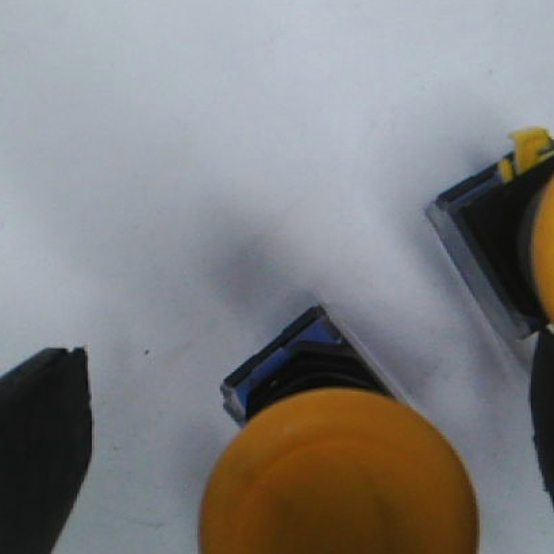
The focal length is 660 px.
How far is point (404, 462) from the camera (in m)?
0.09
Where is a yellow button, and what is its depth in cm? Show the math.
Position in the image: (339, 492)
Opposite edges: (206, 489), (472, 489)
Apparent size = 472 - 206 = 266 px
Physical size: about 3.6 cm
Distance = focal length * physical size / apparent size = 660 * 3.6 / 266 = 8.9 cm
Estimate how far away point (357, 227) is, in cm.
16.3
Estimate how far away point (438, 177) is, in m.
0.16
